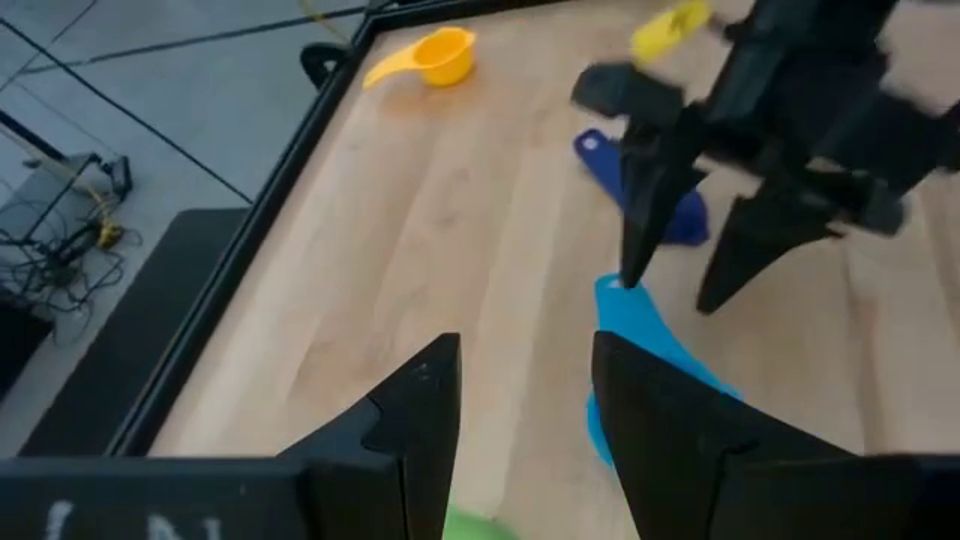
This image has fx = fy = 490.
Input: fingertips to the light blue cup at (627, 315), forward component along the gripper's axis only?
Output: 6.5 in.
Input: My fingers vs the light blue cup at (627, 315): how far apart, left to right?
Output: Right by 2.9 in.
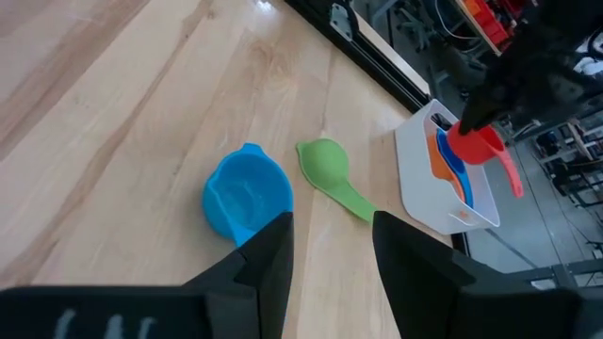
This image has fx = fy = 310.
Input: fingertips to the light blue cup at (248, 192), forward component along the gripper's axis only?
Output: 6.0 in.
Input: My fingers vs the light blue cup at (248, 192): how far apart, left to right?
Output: Left by 2.3 in.
